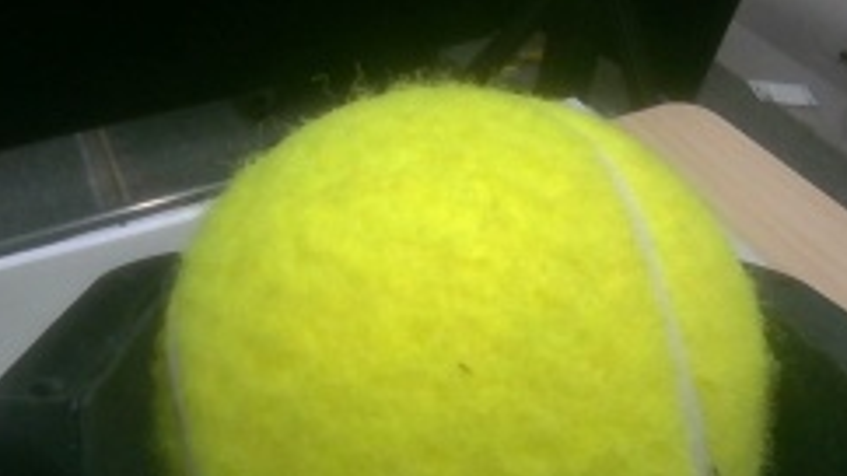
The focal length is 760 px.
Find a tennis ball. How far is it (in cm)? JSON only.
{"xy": [463, 376], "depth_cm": 6.4}
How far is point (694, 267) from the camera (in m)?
0.071
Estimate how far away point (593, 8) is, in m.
1.371
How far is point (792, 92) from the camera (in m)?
1.685
